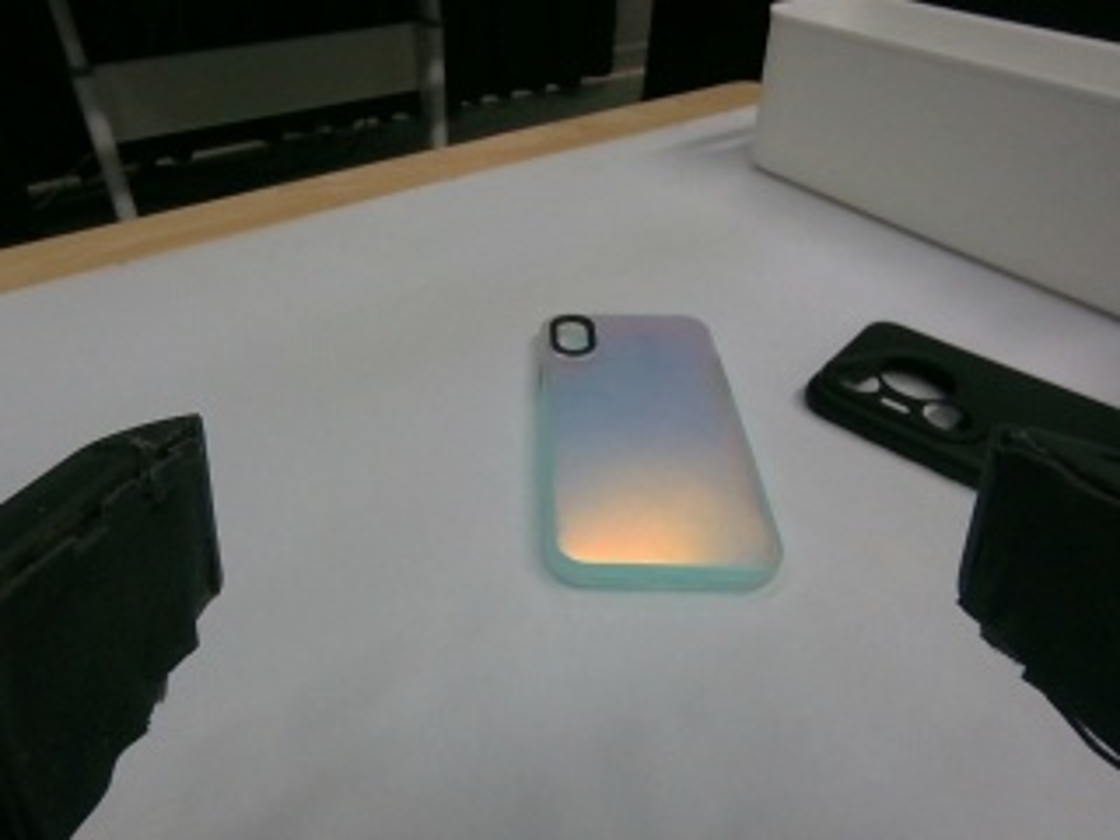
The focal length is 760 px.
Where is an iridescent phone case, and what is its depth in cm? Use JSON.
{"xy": [659, 523], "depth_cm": 24.3}
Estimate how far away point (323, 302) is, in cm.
35.6
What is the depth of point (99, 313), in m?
0.344
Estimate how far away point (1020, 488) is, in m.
0.073
